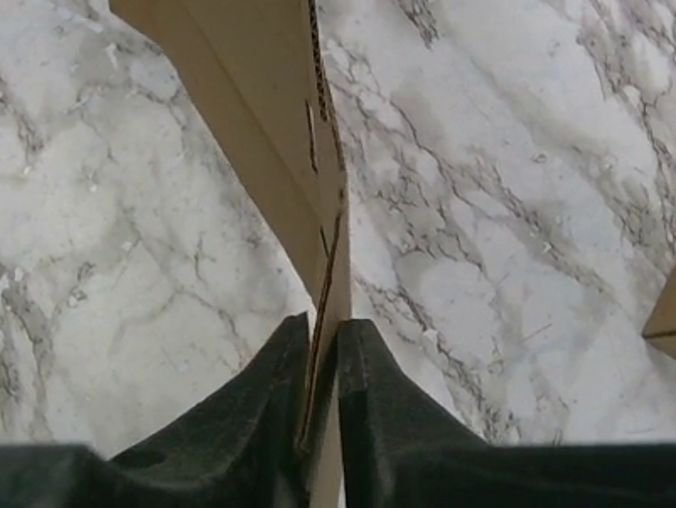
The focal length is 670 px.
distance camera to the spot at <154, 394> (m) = 0.395
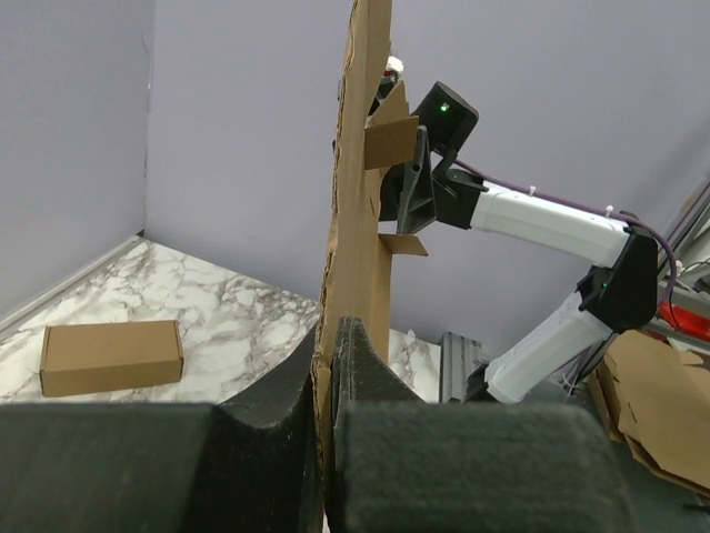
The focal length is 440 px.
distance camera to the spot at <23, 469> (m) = 0.030
